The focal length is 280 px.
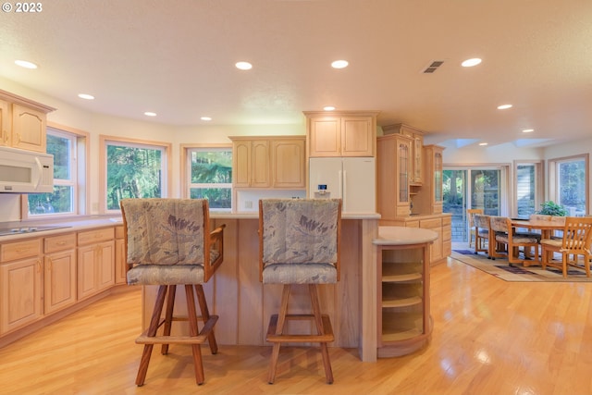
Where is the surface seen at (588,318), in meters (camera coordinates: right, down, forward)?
(2.85, 1.18, 2.74)

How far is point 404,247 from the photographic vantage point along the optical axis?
6.73ft

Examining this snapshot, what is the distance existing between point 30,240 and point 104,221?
3.57ft

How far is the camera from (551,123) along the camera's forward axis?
4.64 m

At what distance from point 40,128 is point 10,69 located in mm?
551

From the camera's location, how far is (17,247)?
2.29 metres

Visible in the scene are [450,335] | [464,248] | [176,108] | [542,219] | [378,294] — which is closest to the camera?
[378,294]

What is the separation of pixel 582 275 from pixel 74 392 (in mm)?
6210

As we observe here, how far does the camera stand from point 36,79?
288 centimetres

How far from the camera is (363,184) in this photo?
3.92 metres

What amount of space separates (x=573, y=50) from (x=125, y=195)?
215 inches

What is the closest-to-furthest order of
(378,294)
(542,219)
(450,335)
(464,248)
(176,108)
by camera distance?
(378,294) → (450,335) → (176,108) → (542,219) → (464,248)

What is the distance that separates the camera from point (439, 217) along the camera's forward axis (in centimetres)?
503

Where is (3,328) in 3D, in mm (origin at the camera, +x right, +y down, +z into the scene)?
(-2287, 1026, 2197)

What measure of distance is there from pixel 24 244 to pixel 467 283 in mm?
4905

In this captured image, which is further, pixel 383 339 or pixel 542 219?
pixel 542 219

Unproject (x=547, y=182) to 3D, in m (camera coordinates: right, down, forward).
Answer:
(6.01, -0.35, 6.73)

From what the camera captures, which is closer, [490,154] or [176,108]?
[176,108]

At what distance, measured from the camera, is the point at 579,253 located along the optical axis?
415cm

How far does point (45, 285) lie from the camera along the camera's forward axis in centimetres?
254

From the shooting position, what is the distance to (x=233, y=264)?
2.23 metres

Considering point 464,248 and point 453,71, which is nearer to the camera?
point 453,71

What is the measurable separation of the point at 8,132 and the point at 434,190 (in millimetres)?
5820
